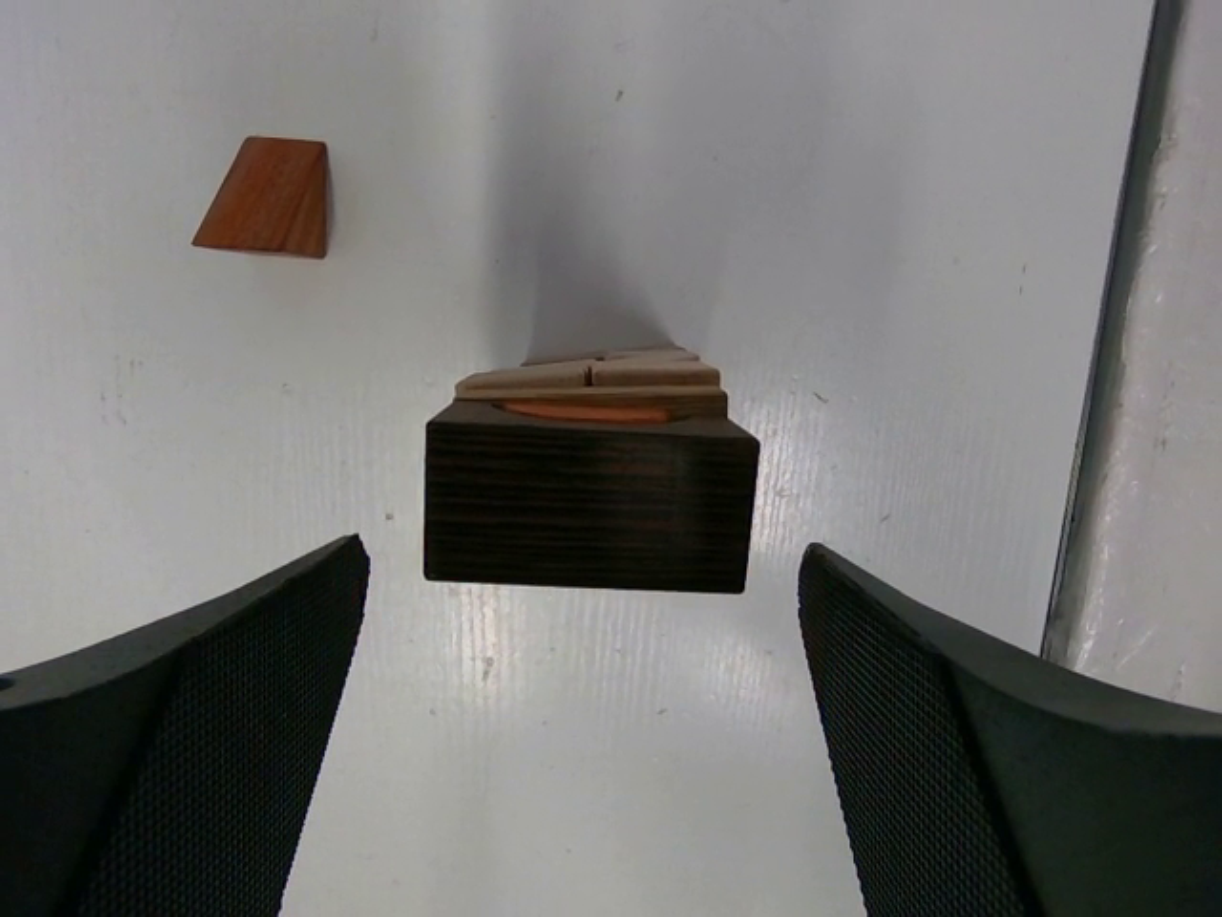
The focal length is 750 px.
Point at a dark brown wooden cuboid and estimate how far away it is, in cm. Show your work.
Position in the image: (537, 501)
Edges: (425, 489), (754, 505)
Size in pixels = √((754 - 425)² + (505 - 489)²) = 329 px
Actual size ≈ 5.9 cm
Distance = focal length × actual size / size in pixels = 750 × 5.9 / 329 = 13.4 cm
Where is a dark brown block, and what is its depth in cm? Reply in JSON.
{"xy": [270, 209], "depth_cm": 25.1}
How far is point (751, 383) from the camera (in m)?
0.30
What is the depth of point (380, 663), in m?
0.32
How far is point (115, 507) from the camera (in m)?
0.30
